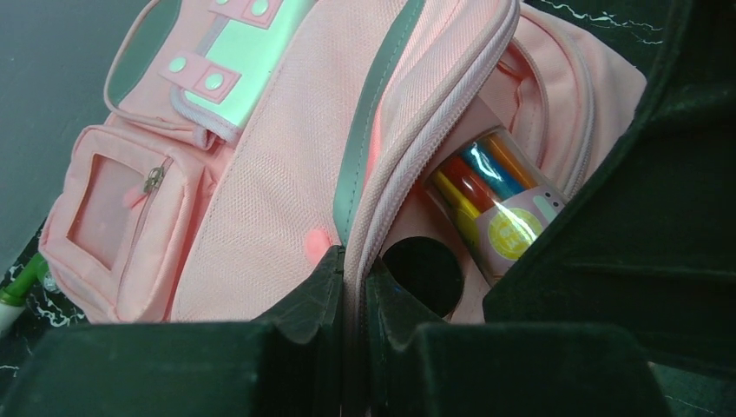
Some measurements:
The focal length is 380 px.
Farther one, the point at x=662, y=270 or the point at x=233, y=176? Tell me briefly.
The farther one is the point at x=233, y=176.

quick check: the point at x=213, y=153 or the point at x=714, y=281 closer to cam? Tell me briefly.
The point at x=714, y=281, by the look of it.

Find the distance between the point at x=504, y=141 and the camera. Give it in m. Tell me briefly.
Roughly 0.147 m from the viewpoint.

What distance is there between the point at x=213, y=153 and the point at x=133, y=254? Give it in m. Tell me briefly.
Just about 0.082 m.

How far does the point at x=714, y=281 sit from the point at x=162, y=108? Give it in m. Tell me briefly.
They're about 0.288 m apart.

